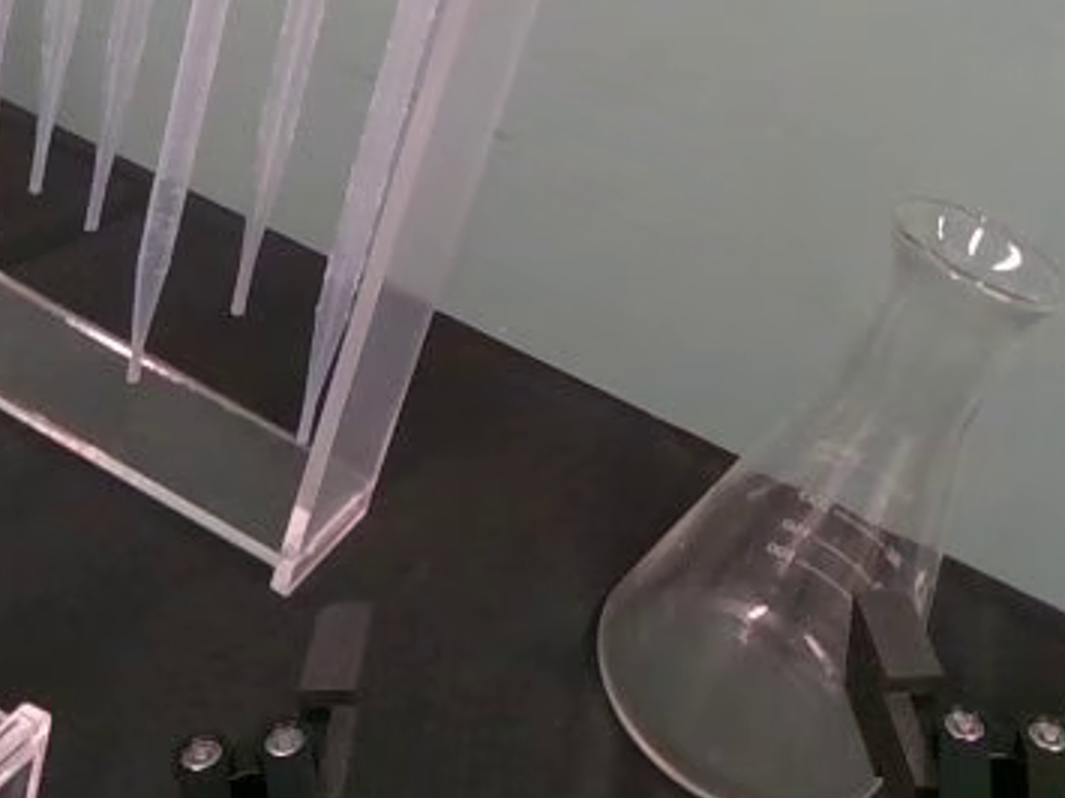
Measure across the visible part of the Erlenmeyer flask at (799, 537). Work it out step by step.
True span ~ 15.6 cm
Edges: (701, 797), (927, 202)
Span in pixels = sqrt((927 - 701)**2 + (797 - 202)**2) = 636 px
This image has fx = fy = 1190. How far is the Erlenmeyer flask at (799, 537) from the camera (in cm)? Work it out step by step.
Depth = focal length * true span / span in pixels = 1190 * 15.6 / 636 = 29.2 cm
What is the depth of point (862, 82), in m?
0.631
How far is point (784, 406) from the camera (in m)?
0.699
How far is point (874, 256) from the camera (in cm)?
65.4
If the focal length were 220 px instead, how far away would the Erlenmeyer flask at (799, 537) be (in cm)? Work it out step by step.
Depth = focal length * true span / span in pixels = 220 * 15.6 / 636 = 5.4 cm
